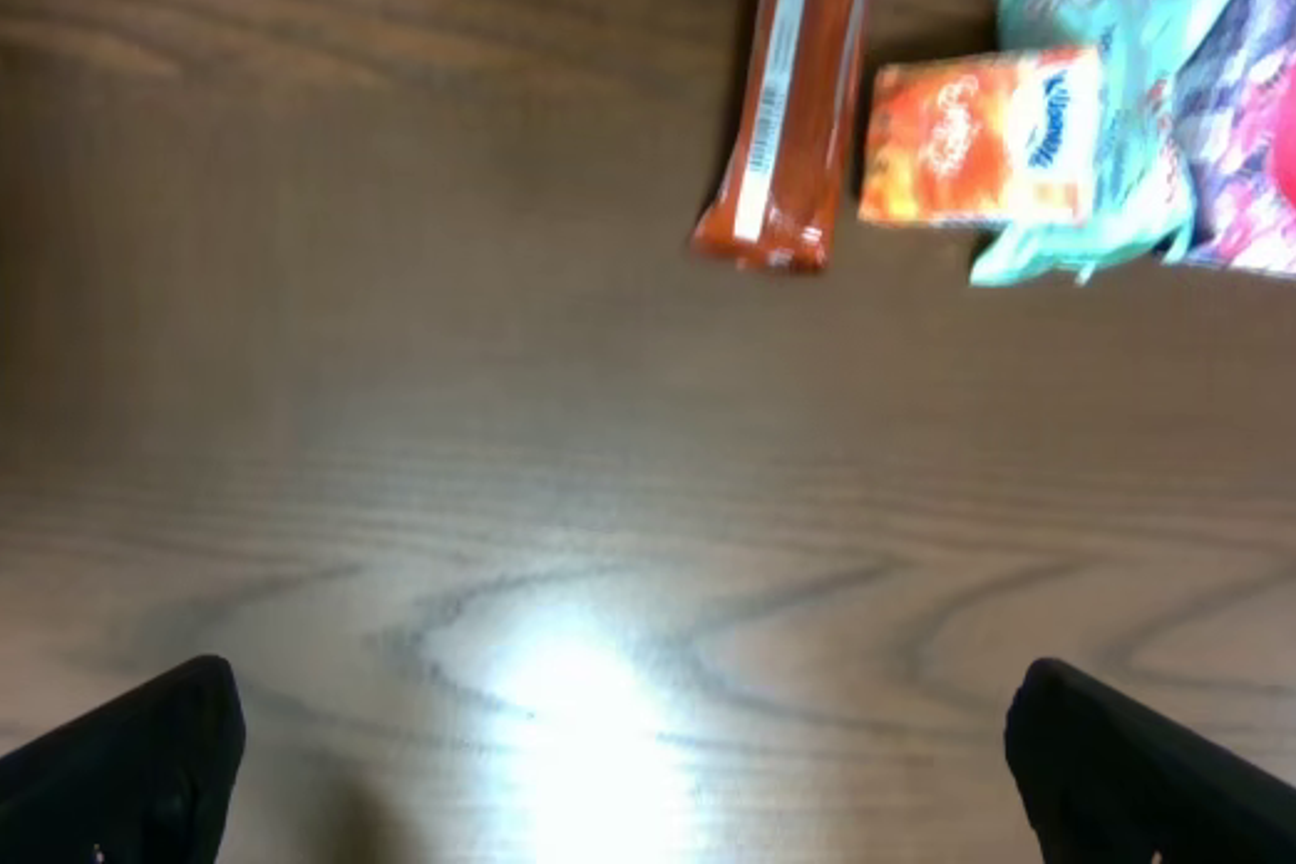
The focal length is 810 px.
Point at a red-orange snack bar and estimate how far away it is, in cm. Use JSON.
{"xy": [768, 222], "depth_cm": 28.8}
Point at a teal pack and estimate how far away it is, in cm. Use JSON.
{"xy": [1138, 11], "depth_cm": 26.4}
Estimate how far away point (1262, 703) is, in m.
0.36
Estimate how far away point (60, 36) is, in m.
0.28
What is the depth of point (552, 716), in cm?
33.3
